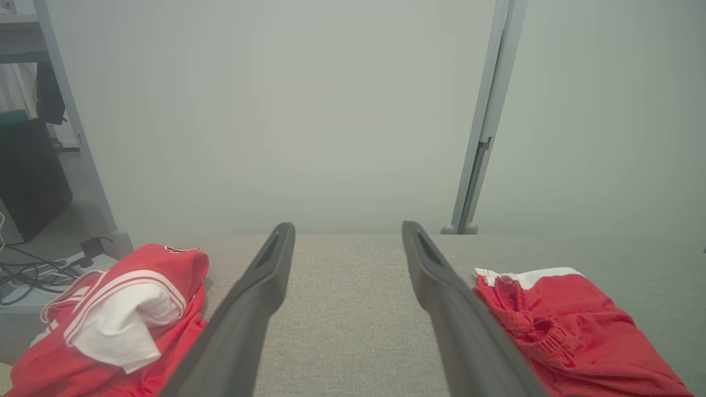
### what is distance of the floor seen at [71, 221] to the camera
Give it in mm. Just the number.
1313

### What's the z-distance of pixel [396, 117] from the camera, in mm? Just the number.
675

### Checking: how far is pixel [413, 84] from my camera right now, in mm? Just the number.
644

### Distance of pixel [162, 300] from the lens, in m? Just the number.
0.261

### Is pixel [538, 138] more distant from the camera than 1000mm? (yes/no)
no

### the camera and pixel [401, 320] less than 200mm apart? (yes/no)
no

